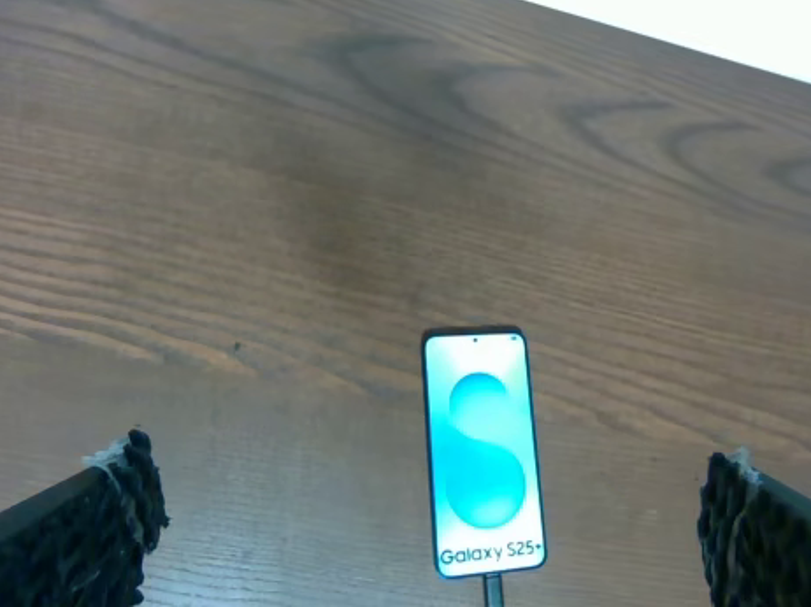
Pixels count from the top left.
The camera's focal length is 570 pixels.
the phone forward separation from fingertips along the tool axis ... 8.5 inches
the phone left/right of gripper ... right
